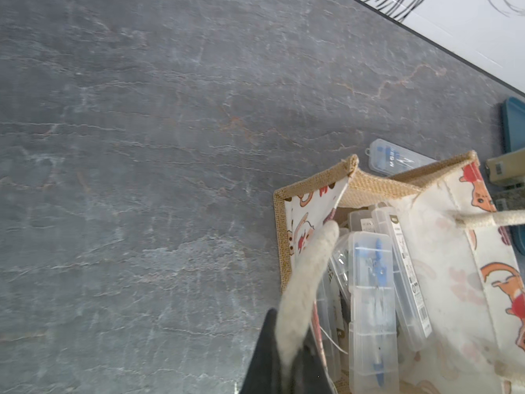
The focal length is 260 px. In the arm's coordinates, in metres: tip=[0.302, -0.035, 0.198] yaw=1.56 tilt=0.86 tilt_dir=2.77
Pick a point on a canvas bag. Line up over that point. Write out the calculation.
Canvas bag: pixel (479, 361)
Spot straight below the gripper: (215, 281)
Error right in the picture ≈ 0.213 m
Error up in the picture ≈ -0.061 m
Picture right, in the arm's axes = (cos(yaw), sin(yaw)) = (cos(1.56), sin(1.56)) = (0.011, 1.000)
Picture up, in the arm's axes = (-sin(yaw), cos(yaw)) = (-1.000, 0.011)
Move = error right · picture right + error up · picture up = 0.213 · (0.011, 1.000) + (-0.061) · (-1.000, 0.011) = (0.063, 0.212) m
New position = tip + move = (0.302, -0.035) + (0.063, 0.212) = (0.365, 0.177) m
Length of the move = √(0.063² + 0.212²) = 0.221 m
Lined up to begin with (within 0.02 m)? 0.221 ≥ 0.02, so no
